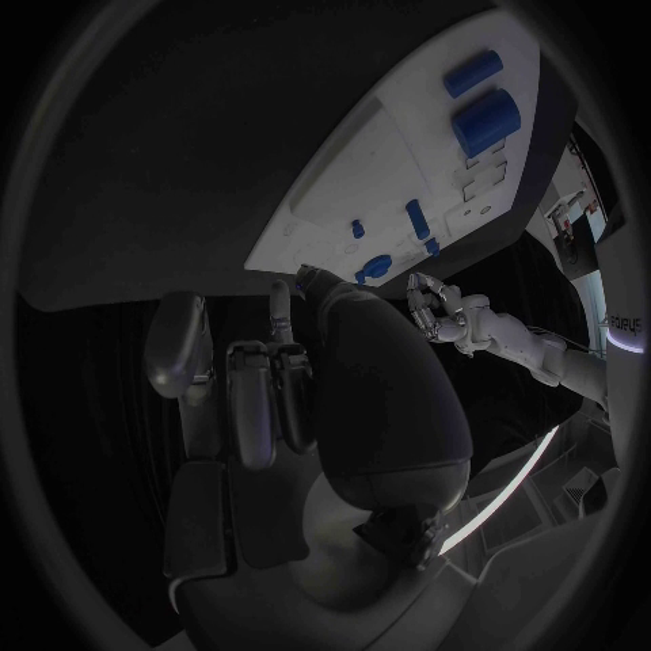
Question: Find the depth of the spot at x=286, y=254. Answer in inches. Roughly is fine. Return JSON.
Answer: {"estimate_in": 9}

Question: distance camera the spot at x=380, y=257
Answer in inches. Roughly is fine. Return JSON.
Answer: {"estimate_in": 13}

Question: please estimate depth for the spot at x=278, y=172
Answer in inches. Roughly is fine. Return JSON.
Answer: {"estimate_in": 5}

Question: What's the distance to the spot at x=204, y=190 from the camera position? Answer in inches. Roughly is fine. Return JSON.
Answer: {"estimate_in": 5}

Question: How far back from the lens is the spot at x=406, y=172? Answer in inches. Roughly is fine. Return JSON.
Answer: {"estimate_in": 6}

